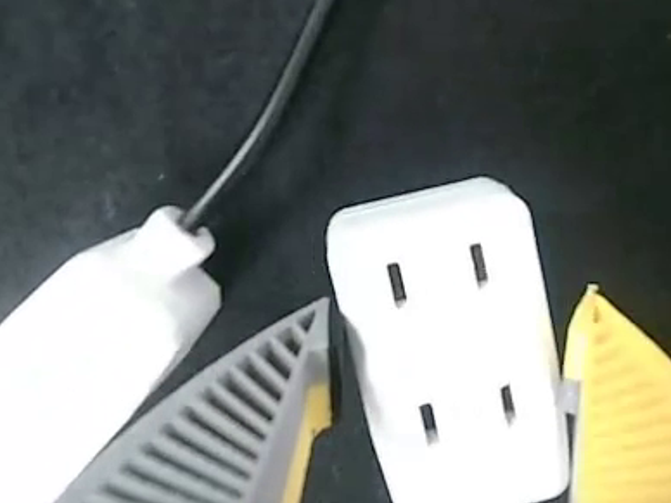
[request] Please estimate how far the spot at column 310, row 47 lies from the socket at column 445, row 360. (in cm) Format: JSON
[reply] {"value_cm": 5.1}
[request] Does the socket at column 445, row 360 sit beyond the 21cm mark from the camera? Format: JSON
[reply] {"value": false}
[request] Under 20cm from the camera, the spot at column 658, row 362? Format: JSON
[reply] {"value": true}
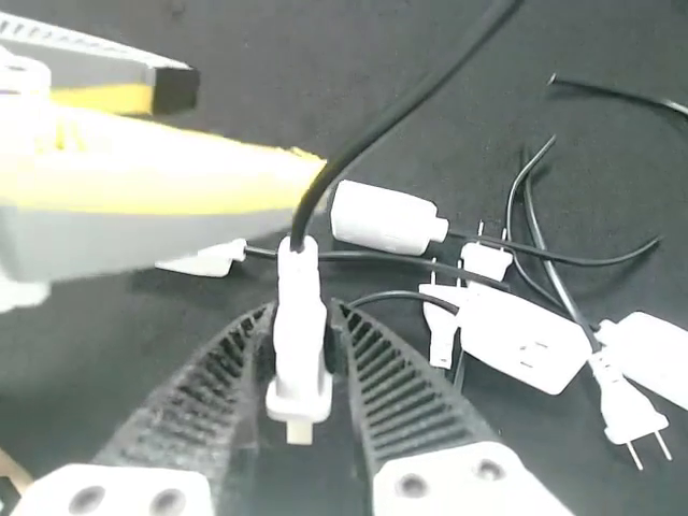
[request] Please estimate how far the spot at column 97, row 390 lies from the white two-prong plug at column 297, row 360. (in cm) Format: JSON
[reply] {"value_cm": 14.7}
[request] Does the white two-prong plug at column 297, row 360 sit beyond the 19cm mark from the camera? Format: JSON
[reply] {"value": false}
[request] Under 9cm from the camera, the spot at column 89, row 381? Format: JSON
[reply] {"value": false}
